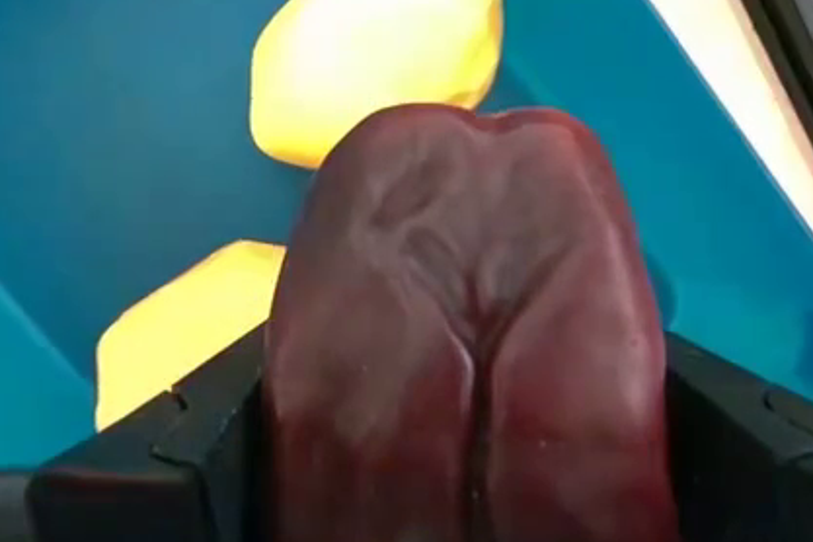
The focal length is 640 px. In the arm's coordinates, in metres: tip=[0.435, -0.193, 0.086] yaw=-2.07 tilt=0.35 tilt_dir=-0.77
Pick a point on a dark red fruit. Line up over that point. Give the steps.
Dark red fruit: at (461, 309)
Where the gripper would land: (455, 332)
Offset right in the picture ~ -0.007 m
Offset up in the picture ~ 0.010 m
Picture right, in the arm's axes = (cos(yaw), sin(yaw)) = (cos(-2.07), sin(-2.07)) = (-0.479, -0.878)
Picture up, in the arm's axes = (-sin(yaw), cos(yaw)) = (0.878, -0.479)
Move = offset right * picture right + offset up * picture up = -0.007 * (-0.479, -0.878) + 0.010 * (0.878, -0.479) = (0.012, 0.001) m
Target = tip + move = (0.435, -0.193) + (0.012, 0.001) = (0.447, -0.192) m
Length of the move = sqrt(0.012**2 + 0.001**2) = 0.012 m
Lined up before moving (within 0.02 m)? 0.012 < 0.02, so yes
